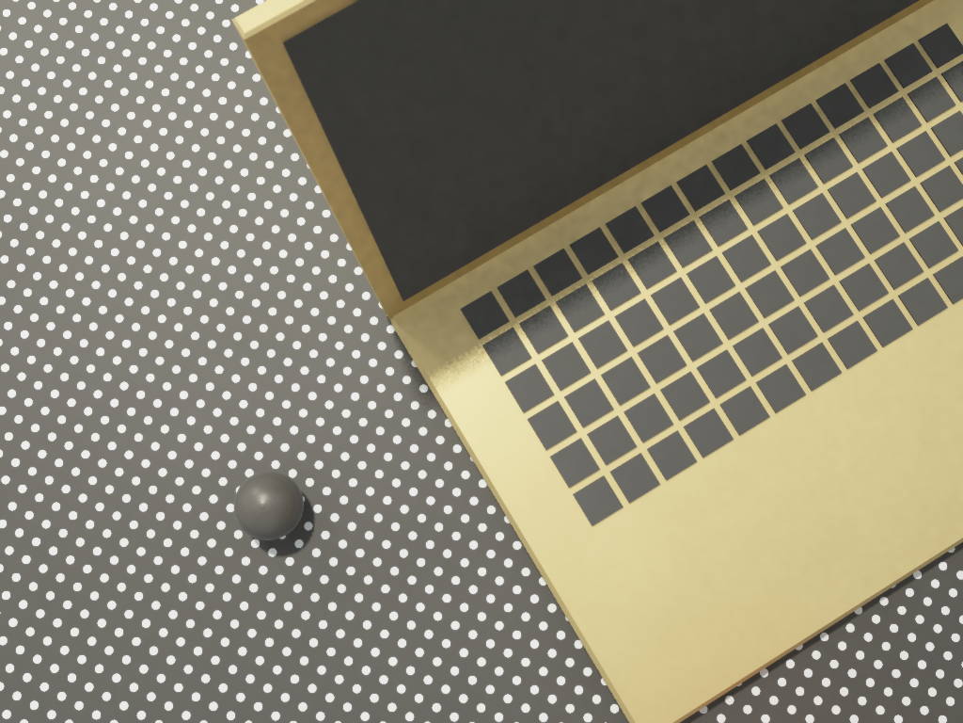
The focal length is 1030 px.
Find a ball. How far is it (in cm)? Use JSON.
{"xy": [268, 506], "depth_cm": 42.8}
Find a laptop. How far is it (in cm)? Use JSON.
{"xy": [665, 292], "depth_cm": 45.9}
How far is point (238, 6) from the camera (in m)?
0.49
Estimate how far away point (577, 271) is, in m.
0.46
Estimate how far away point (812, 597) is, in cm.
44.2
